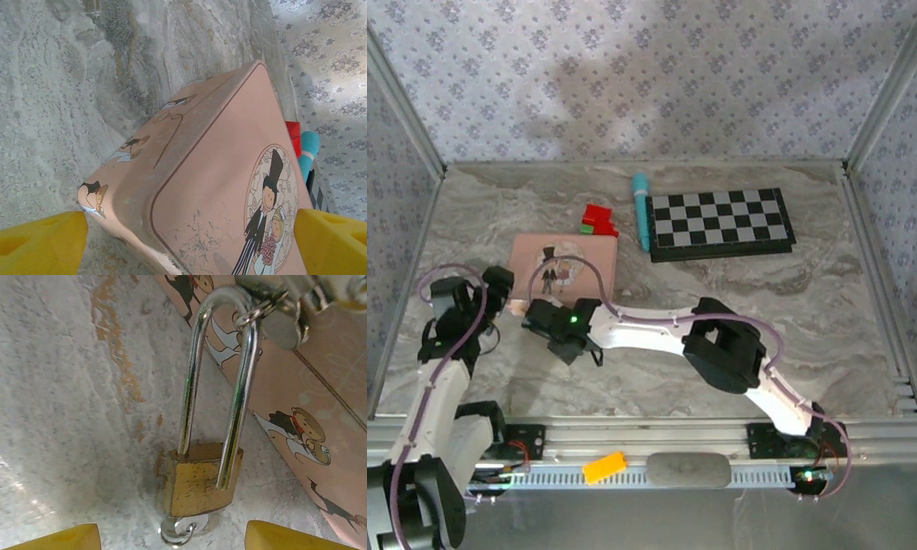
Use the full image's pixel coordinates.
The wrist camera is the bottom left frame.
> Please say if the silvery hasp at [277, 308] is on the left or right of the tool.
right
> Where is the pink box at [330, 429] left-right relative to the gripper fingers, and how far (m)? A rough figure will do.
0.04 to the right
